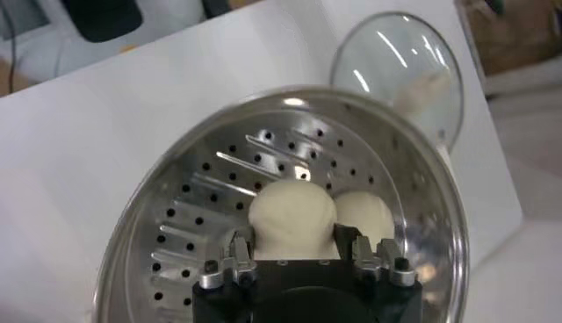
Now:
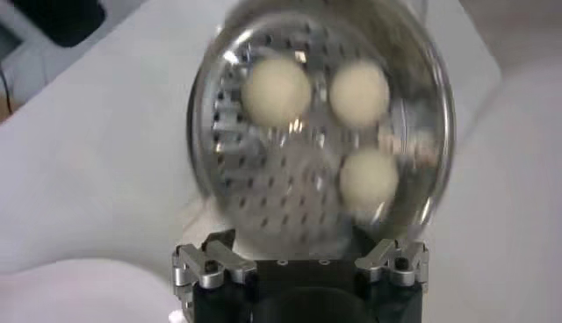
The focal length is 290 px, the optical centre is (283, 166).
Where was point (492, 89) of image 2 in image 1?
[510, 232]
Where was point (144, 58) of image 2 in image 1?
[135, 95]
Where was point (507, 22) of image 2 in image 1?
[540, 159]
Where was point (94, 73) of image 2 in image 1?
[71, 95]
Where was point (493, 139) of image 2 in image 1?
[500, 295]
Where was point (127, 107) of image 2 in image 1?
[94, 143]
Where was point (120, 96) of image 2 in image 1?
[91, 128]
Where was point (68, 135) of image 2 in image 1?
[10, 155]
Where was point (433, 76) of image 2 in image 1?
[452, 242]
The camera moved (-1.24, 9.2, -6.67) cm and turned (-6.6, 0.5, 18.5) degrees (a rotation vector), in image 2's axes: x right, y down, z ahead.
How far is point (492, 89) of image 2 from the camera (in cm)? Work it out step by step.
Match in image 1: (510, 232)
Lens distortion: small
Without the rotation = (510, 232) rotated by (6.6, -0.5, -18.5) degrees = (509, 124)
Disparity in y = 124 - 89 = 35 px
Pixels from centre = 124 - 166 = -42 px
Depth = (focal length * move down - pixels from centre * move ahead) / disparity = (290 * 9.2 - (-42) * (-6.67)) / 35 = (2668 - 280.14) / 35 = 2387.86 / 35 = 68.2 cm
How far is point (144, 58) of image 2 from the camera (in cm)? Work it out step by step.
Match in image 1: (135, 95)
Lens distortion: small
Without the rotation = (135, 95) rotated by (6.6, -0.5, -18.5) degrees = (107, 112)
Disparity in y = 112 - 58 = 54 px
Pixels from centre = 112 - 166 = -54 px
Depth = (focal length * move down - pixels from centre * move ahead) / disparity = (290 * 9.2 - (-54) * (-6.67)) / 54 = (2668 - 360.18) / 54 = 2307.82 / 54 = 42.7 cm
